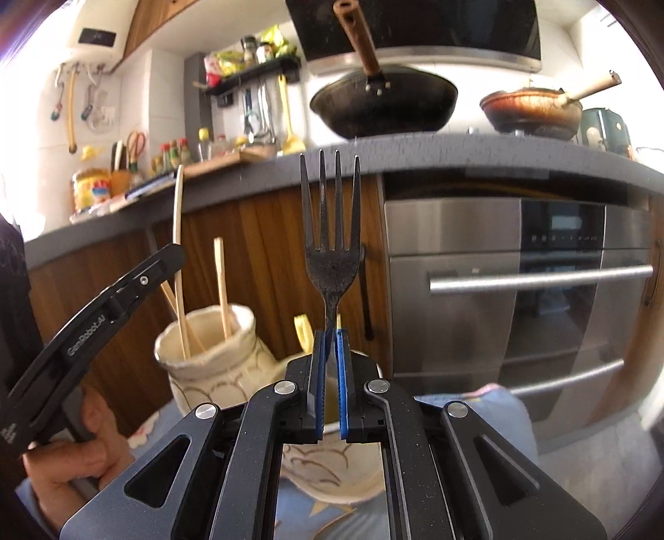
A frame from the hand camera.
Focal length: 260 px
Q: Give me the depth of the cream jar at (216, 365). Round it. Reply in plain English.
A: Approximately 0.14 metres.
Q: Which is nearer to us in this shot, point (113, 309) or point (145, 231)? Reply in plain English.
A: It looks like point (113, 309) is nearer.
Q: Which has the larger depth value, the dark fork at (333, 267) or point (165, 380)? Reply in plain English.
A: Point (165, 380), by depth.
